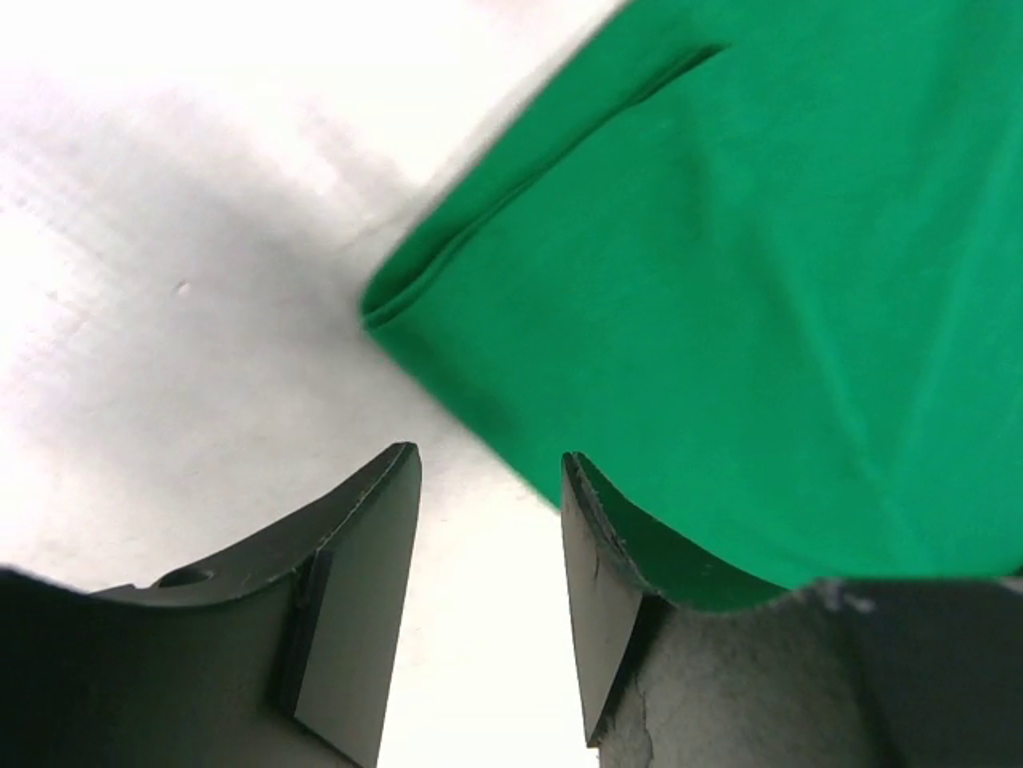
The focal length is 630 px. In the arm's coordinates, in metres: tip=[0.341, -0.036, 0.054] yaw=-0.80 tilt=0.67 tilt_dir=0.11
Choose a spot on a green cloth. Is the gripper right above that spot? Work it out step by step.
Green cloth: pixel (726, 272)
Going straight down, the gripper lands at: (433, 405)
Error right in the image ≈ 0.101 m
Error up in the image ≈ 0.031 m
Image right, in the arm's axes = (cos(yaw), sin(yaw)) = (cos(-0.80), sin(-0.80)) = (0.697, -0.717)
Image up, in the arm's axes = (-sin(yaw), cos(yaw)) = (0.717, 0.697)
Move = error right × image right + error up × image up = 0.101 × (0.697, -0.717) + 0.031 × (0.717, 0.697) = (0.093, -0.051) m
New position = tip + move = (0.341, -0.036) + (0.093, -0.051) = (0.434, -0.087) m
Length of the move = √(0.093² + (-0.051)²) = 0.106 m
Lined up (within 0.02 m)? 0.106 ≥ 0.02, so no
